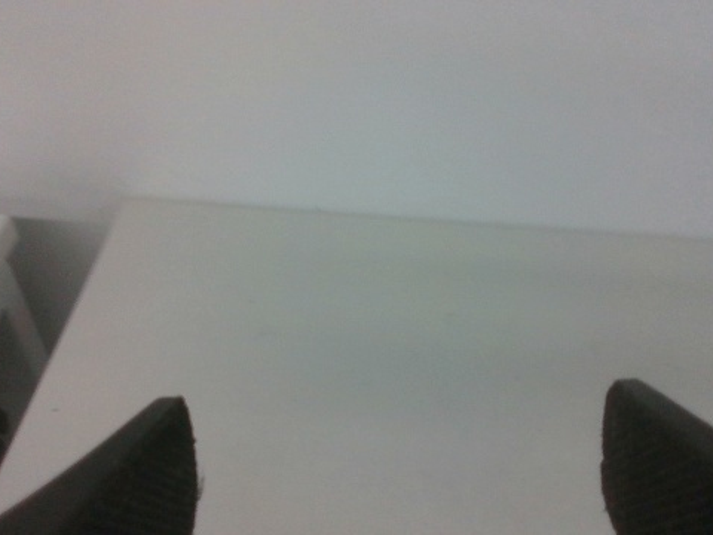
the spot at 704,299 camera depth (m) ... 0.576
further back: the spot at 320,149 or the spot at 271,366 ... spot at 320,149
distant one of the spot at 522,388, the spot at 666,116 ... spot at 666,116
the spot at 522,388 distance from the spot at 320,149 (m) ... 0.267
